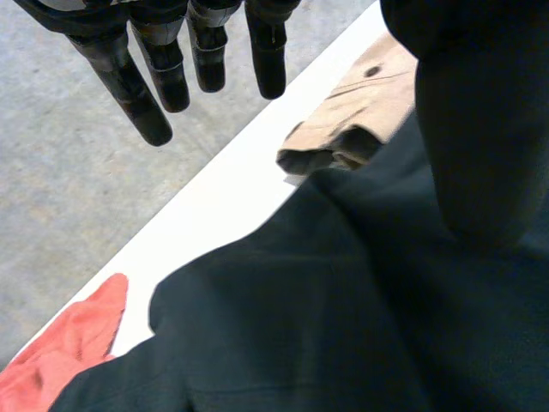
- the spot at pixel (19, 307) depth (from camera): 24 inches
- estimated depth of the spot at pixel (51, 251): 24 inches
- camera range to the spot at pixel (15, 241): 23 inches
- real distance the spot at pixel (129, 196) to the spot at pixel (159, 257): 8 inches
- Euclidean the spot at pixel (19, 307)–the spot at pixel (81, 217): 8 inches
